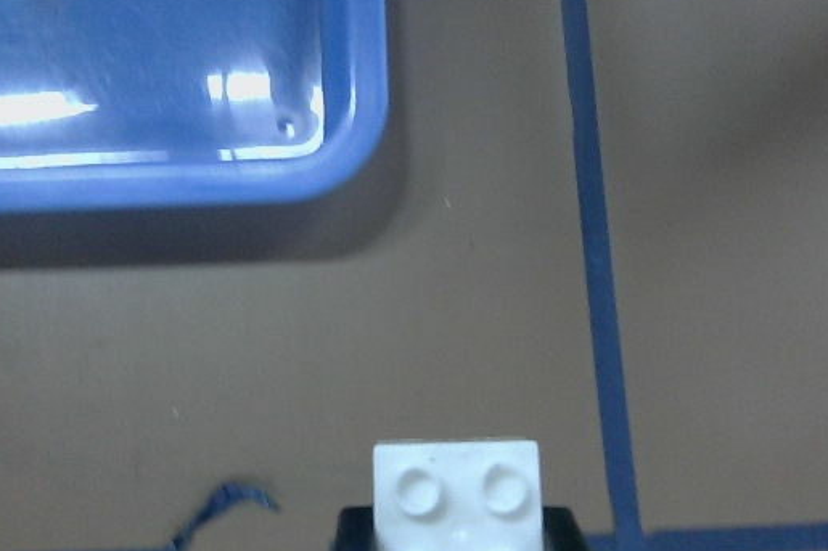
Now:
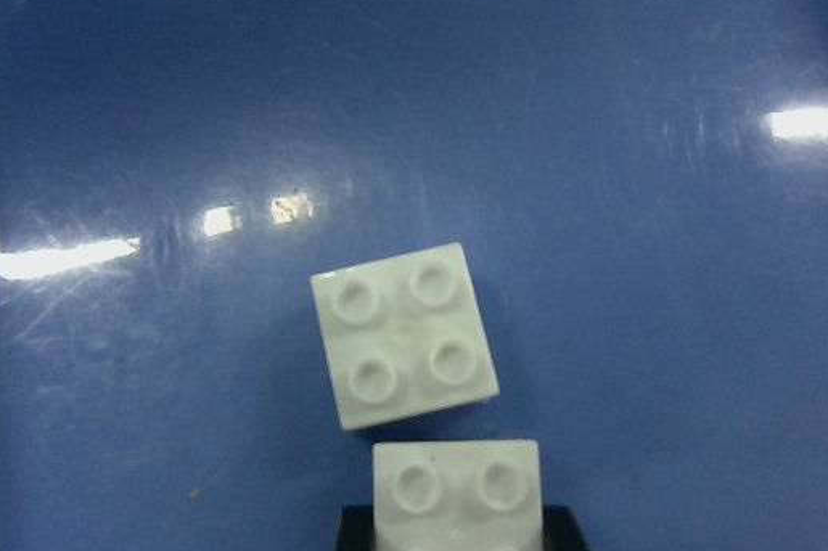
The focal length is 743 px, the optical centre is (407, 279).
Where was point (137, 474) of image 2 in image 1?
out of view
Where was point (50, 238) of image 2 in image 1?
out of view
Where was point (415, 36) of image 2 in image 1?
out of view
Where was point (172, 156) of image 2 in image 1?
out of view
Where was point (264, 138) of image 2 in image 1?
out of view
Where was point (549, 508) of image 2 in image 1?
on the gripper
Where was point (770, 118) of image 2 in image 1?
out of view
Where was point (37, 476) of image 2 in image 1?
out of view
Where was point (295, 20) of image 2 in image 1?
out of view
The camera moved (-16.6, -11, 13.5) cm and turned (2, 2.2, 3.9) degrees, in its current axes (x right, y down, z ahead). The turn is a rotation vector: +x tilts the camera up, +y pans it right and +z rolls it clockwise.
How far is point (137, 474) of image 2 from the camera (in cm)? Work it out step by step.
Same point in image 1: out of view, so can't triangulate
Depth ~ 16.1 cm
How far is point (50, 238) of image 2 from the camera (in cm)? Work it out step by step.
Same point in image 1: out of view, so can't triangulate
Depth ~ 17.4 cm
